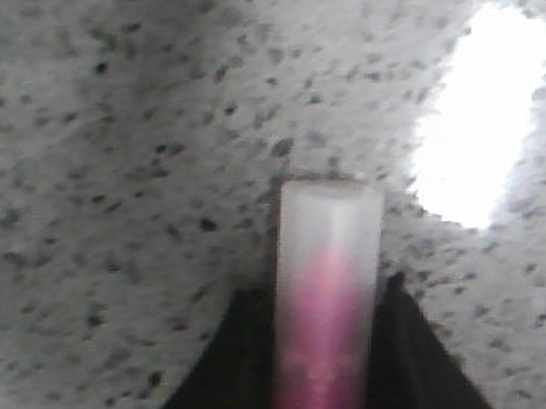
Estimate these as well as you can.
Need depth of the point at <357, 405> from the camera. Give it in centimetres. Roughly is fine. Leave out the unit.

11

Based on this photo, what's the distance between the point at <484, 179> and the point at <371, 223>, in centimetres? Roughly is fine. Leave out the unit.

2

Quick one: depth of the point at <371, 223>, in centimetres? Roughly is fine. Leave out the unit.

11

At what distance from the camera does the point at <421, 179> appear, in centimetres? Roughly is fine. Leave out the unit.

12

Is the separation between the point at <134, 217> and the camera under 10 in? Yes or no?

yes

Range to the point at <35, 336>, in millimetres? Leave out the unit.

128

